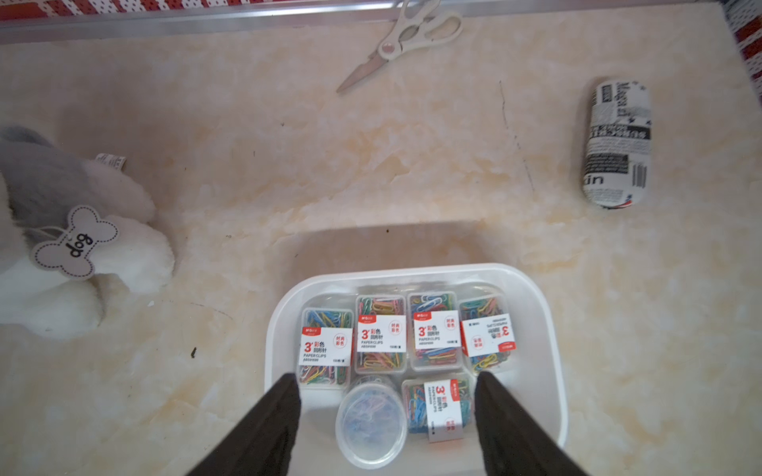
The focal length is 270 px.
My fingers vs the white storage box @ (530, 374): how far apart, left to right?
14.0 centimeters to the right.
Tell me the distance from the viewpoint to the white storage box @ (530, 374).
~25.9 centimeters.
